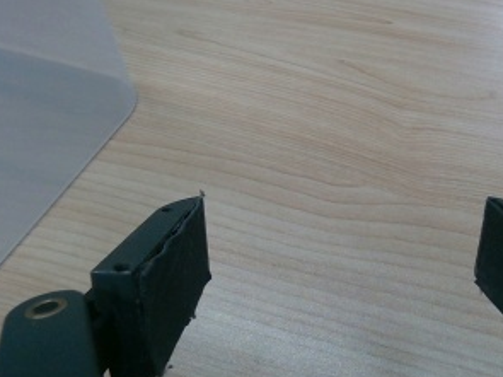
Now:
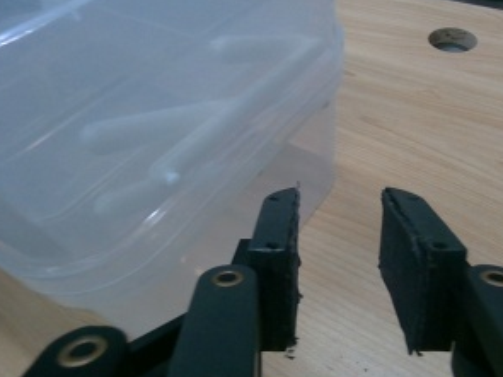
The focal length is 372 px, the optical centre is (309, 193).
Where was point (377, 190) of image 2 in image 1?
[196, 107]
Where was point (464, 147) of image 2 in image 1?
[299, 50]
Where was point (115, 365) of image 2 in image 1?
on the gripper
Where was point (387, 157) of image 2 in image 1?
[207, 70]
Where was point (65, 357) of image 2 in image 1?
on the gripper
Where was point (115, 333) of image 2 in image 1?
on the gripper
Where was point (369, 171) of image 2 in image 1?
[183, 87]
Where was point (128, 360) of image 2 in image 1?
on the gripper
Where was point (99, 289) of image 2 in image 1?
out of view
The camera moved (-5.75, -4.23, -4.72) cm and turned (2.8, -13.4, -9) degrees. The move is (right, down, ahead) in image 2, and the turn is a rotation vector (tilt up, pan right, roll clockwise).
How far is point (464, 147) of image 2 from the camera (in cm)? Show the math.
In image 1: (299, 50)
Lens distortion: small
Without the rotation = (299, 50) rotated by (-2.8, 13.4, 9) degrees = (408, 74)
Disparity in y = 74 - 147 = -73 px
Pixels from centre = 74 - 193 = -119 px
Depth = (focal length * move down - pixels from centre * move ahead) / disparity = (372 * (-4.23) - (-119) * (-4.72)) / (-73) = (-1573.56 - 561.68) / (-73) = -2135.24 / (-73) = 29.2 cm
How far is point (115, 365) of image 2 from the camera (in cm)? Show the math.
In image 1: it moves with the camera, so can't triangulate
Estimated depth ≈ 5.3 cm
